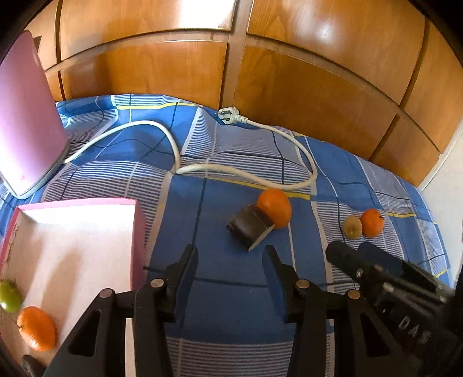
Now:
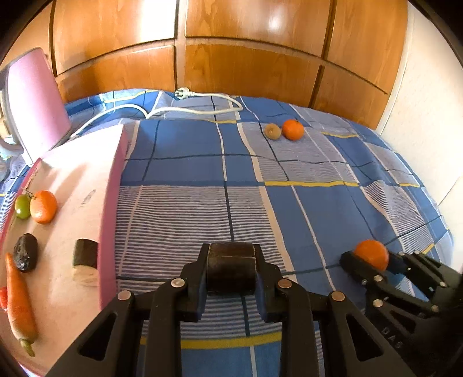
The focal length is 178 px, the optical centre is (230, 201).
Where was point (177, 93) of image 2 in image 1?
[222, 113]
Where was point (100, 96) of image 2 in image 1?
[112, 98]
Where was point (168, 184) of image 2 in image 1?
[225, 341]
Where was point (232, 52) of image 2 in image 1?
[308, 72]
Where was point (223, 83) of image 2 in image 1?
[287, 113]
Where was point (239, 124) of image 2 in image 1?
[314, 203]
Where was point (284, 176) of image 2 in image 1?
hidden
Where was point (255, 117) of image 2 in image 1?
[331, 189]
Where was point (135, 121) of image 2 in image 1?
[159, 178]
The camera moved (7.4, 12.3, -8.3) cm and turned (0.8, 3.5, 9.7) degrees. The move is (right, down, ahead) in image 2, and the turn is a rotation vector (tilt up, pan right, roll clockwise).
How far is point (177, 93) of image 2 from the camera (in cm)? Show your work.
Same point in image 1: (222, 113)
Lens distortion: too large to triangulate
Depth ≈ 37.0 cm
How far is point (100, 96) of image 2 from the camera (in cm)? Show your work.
Same point in image 1: (112, 98)
Lens distortion: too large to triangulate
Depth ≈ 29.9 cm
